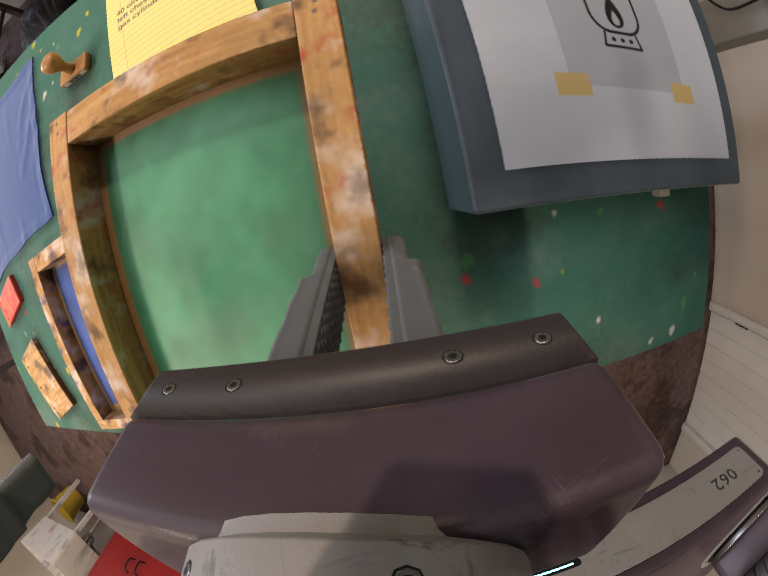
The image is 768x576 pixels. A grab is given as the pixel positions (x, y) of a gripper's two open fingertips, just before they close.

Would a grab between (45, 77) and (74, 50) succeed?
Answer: Yes

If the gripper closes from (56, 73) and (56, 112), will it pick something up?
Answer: No

